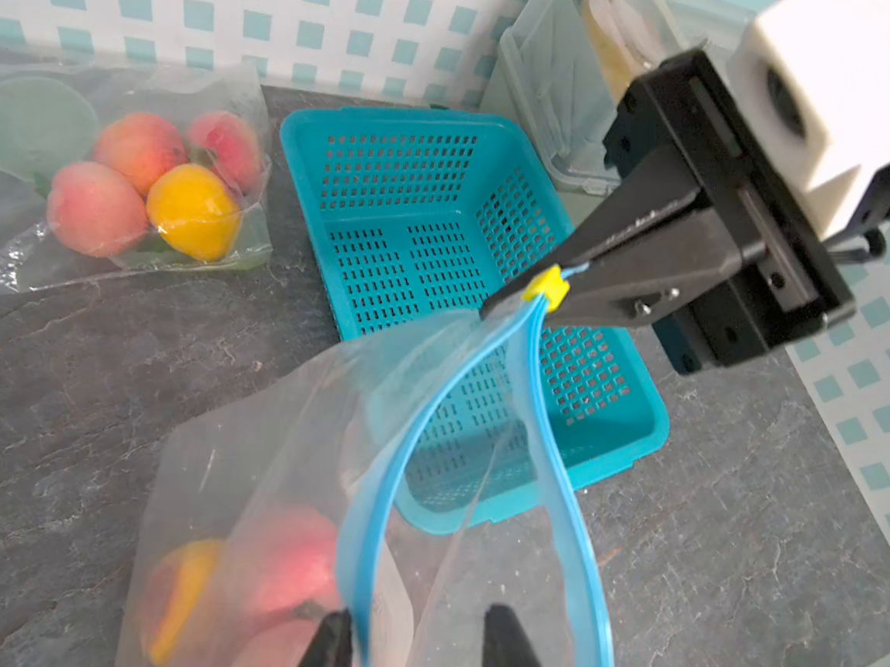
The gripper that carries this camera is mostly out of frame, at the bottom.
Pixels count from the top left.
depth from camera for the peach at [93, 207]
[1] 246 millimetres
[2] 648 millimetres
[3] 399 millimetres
3
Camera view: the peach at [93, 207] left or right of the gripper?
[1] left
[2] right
1
